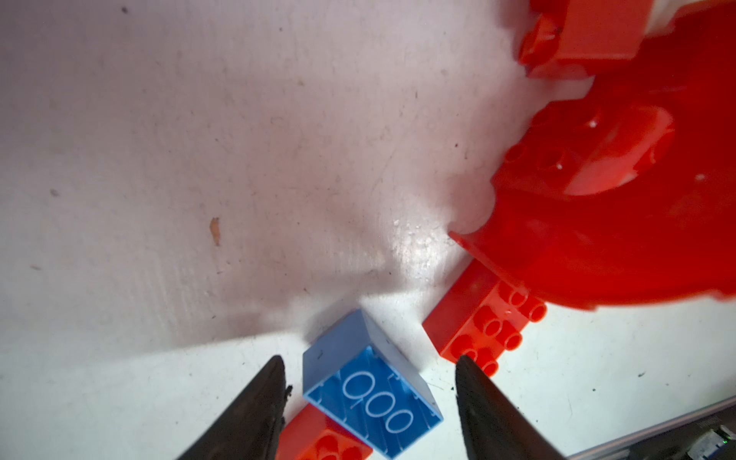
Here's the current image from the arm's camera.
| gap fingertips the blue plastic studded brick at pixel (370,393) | 0.4in |
